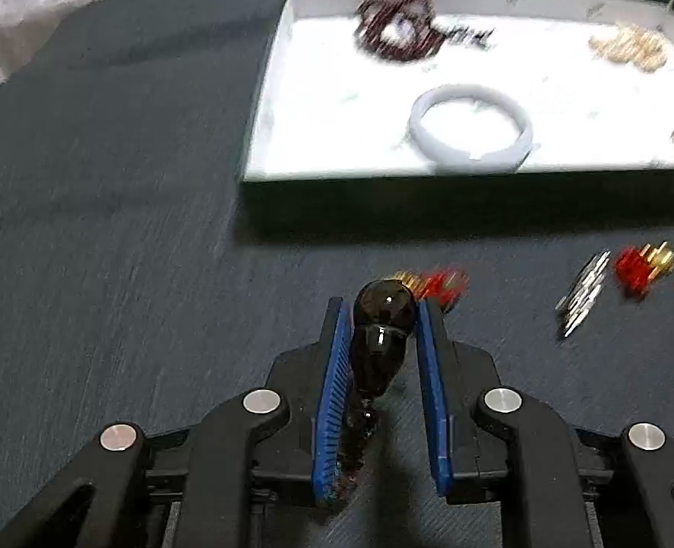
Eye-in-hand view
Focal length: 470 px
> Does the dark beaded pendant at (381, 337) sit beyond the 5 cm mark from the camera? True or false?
true
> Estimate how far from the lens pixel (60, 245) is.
about 21.4 cm
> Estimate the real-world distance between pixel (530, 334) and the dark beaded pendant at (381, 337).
about 8.7 cm
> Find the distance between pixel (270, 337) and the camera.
about 18.3 cm
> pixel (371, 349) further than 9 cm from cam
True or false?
true
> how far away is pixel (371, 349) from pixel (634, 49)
about 31.6 cm
